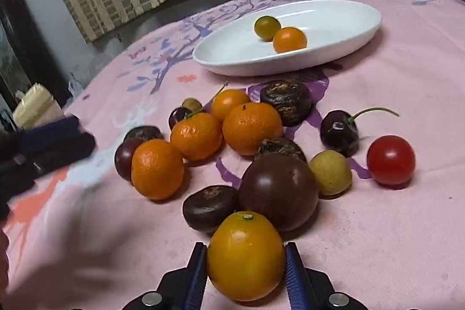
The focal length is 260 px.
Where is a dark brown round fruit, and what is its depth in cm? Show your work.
Location: (209, 208)
Edge pixels: (188, 225), (231, 186)
Size in pixels = sqrt((231 - 188)^2 + (225 - 186)^2) = 58 px
Physical size: about 3.3 cm
Depth = focal length * physical size / size in pixels = 260 * 3.3 / 58 = 14.8 cm
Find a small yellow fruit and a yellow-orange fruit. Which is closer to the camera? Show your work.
Small yellow fruit: at (330, 173), depth: about 13.7 cm
Yellow-orange fruit: at (246, 256), depth: about 10.4 cm
Comparison: 10.4 < 13.7
Answer: yellow-orange fruit
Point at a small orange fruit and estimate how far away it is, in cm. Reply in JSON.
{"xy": [290, 40], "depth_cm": 24.8}
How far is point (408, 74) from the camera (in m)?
0.199
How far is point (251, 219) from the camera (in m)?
0.113
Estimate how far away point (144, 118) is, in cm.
31.5
